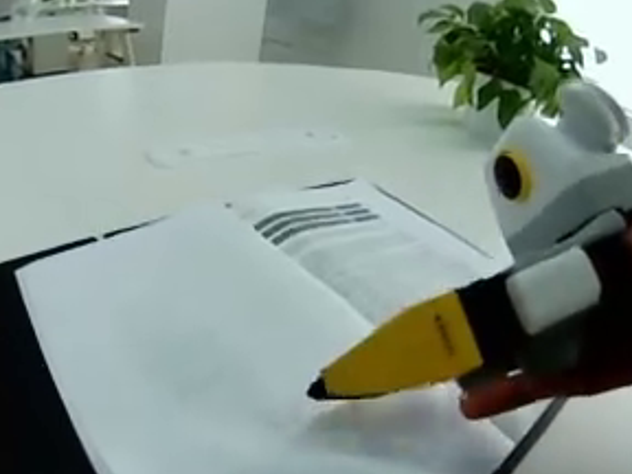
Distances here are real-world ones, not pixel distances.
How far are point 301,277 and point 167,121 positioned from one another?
399 millimetres

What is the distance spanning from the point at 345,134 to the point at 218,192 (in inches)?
12.26

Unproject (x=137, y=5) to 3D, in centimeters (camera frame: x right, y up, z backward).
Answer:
(-111.7, 157.3, -262.9)

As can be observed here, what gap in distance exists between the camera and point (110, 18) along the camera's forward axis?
2.375 metres

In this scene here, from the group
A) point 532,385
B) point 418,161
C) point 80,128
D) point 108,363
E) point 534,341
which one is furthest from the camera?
point 418,161

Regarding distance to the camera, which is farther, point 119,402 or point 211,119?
point 211,119

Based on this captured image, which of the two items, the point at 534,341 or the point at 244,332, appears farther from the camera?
the point at 244,332

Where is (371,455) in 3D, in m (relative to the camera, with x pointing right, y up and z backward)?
(0.030, -0.107, -0.210)

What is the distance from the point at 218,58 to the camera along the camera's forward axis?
2864 mm

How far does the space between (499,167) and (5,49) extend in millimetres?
4643

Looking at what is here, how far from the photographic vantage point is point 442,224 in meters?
0.476

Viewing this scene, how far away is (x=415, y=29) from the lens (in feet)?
8.886

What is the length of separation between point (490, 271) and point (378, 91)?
32.81 inches

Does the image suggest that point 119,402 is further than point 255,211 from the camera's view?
No

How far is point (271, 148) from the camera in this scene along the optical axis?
22.85 inches

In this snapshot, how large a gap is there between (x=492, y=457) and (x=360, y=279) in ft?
0.532

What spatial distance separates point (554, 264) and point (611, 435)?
0.209m

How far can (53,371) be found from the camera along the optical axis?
21.7 cm

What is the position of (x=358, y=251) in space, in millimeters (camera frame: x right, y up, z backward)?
(35, -11, -373)

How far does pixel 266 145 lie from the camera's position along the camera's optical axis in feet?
1.917

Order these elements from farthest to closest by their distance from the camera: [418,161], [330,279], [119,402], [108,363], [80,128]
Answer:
[418,161] → [80,128] → [330,279] → [108,363] → [119,402]

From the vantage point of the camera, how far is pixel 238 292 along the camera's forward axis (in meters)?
0.303

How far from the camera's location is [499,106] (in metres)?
0.833
